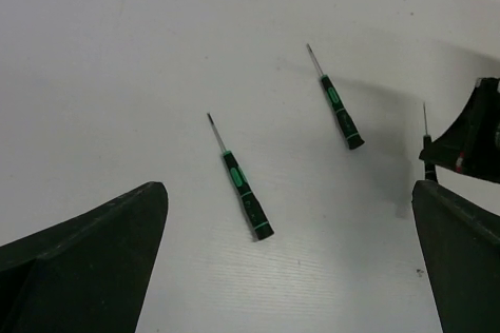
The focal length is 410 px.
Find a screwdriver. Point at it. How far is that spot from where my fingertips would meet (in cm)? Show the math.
Where the fingertips would meet: at (288, 189), depth ≈ 14.9 cm
Screwdriver: at (257, 221), depth ≈ 40.1 cm
Forward = object depth - fingertip depth = 40.1 - 14.9 = 25.2 cm
Right of the fingertips ≈ -3.9 cm
Down from the fingertips ≈ 5.9 cm
Total distance = √(forward² + right² + down²) = √(25.2² + (-3.9)² + 5.9²) = 26.2 cm
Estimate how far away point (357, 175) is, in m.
0.47
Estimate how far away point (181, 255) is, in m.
0.38
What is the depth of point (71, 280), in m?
0.09
